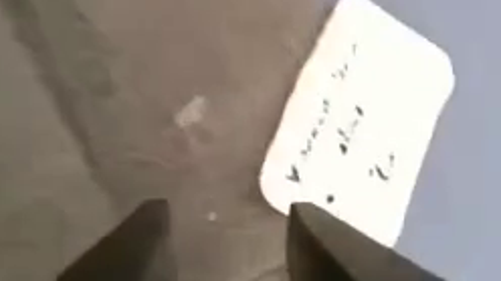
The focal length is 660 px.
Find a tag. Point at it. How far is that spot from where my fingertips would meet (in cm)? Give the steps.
Where the fingertips would meet: at (227, 229), depth ≈ 10.9 cm
Tag: at (358, 120), depth ≈ 15.1 cm
Ahead = object depth − fingertip depth = 15.1 − 10.9 = 4.2 cm
Right of the fingertips ≈ 3.4 cm
Down from the fingertips ≈ -1.8 cm
Total distance = √(ahead² + right² + down²) = √(4.2² + 3.4² + (-1.8)²) = 5.7 cm
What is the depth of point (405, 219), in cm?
15.6
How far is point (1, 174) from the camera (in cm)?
14.7
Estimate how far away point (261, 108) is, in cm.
15.0
